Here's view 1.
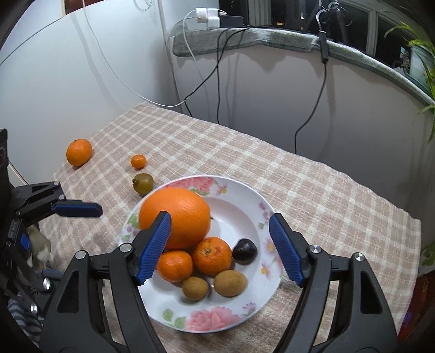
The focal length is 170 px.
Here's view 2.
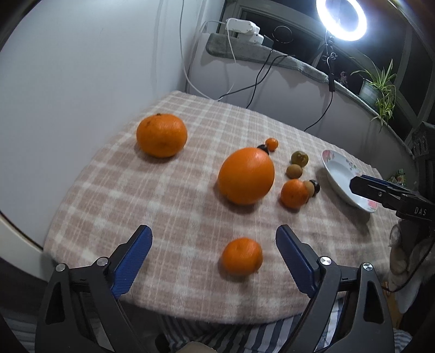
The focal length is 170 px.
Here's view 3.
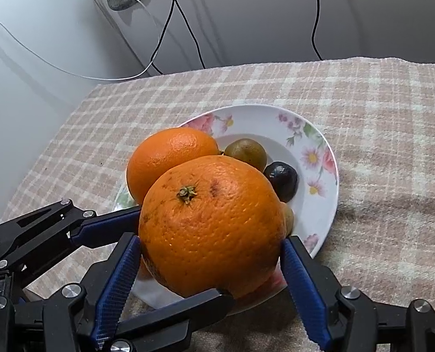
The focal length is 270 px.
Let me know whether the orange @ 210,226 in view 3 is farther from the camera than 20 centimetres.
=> No
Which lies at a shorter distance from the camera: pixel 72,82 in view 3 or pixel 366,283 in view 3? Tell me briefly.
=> Pixel 366,283 in view 3 is nearer the lens.
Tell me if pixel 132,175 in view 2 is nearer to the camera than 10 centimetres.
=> No
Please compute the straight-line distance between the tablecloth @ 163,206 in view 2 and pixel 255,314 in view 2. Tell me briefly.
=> They're about 15.0 centimetres apart.
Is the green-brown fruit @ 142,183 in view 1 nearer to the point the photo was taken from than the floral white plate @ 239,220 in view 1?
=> No
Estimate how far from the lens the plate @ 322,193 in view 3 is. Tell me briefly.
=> Depth: 15.6 centimetres.
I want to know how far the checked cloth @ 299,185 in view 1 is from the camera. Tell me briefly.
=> Estimated at 22.6 centimetres.
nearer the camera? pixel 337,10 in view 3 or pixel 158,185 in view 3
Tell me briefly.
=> Pixel 158,185 in view 3 sits closer.
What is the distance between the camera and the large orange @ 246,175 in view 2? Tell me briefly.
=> Estimated at 17.0 centimetres.
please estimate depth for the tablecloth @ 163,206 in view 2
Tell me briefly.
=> It's about 17.7 centimetres away.
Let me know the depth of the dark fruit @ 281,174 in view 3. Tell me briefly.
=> 18.1 centimetres or so.
